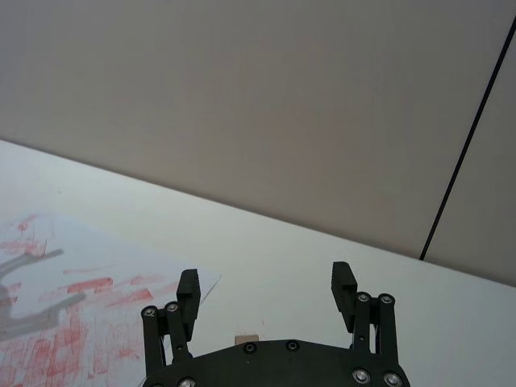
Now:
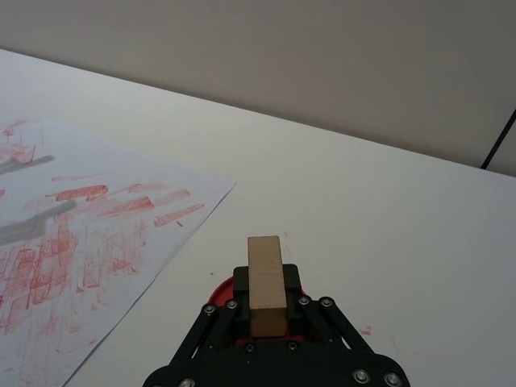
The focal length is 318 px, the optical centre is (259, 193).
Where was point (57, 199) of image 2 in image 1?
[68, 291]
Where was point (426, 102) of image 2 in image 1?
[373, 206]
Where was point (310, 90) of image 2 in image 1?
[282, 193]
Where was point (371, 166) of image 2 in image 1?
[332, 259]
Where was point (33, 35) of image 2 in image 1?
[45, 135]
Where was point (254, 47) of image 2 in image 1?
[237, 158]
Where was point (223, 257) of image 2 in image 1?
[211, 343]
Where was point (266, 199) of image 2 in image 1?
[246, 290]
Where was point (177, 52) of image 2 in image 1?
[173, 157]
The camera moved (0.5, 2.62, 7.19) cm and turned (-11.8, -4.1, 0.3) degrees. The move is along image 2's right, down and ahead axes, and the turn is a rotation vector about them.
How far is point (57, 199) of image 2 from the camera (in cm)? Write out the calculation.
In image 1: (68, 291)
Lens distortion: small
Corrected for the turn = (68, 291) rotated by (11.8, 4.1, -0.3) degrees = (105, 221)
Disparity in x = 105 - 57 = 48 px
Pixels from centre = 105 - 259 = -154 px
Depth = (focal length * move right - pixels from centre * move ahead) / disparity = (318 * 0.5 - (-154) * 7.19) / 48 = (159 - (-1107.26)) / 48 = 1266.26 / 48 = 26.4 cm
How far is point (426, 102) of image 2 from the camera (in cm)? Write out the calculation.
In image 1: (373, 206)
Lens distortion: small
Corrected for the turn = (373, 206) rotated by (11.8, 4.1, -0.3) degrees = (401, 139)
Disparity in y = 139 - 102 = 37 px
Pixels from centre = 139 - 193 = -54 px
Depth = (focal length * move down - pixels from centre * move ahead) / disparity = (318 * 2.62 - (-54) * 7.19) / 37 = (833.16 - (-388.26)) / 37 = 1221.42 / 37 = 33.0 cm
